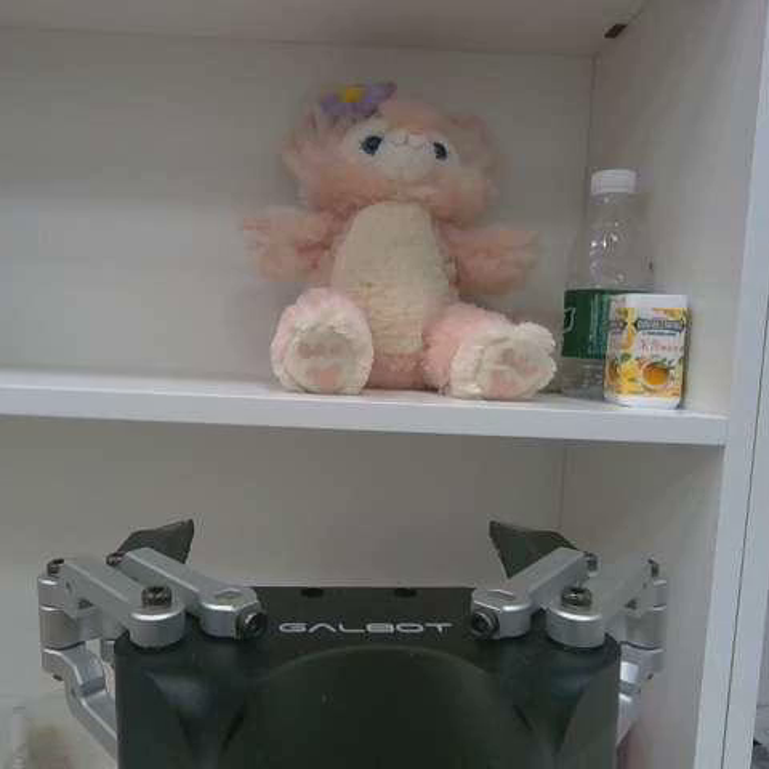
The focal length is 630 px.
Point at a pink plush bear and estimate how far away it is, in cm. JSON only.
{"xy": [390, 172], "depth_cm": 50.5}
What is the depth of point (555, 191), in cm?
61.7
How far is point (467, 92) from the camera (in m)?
0.607
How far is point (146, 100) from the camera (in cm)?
60.5
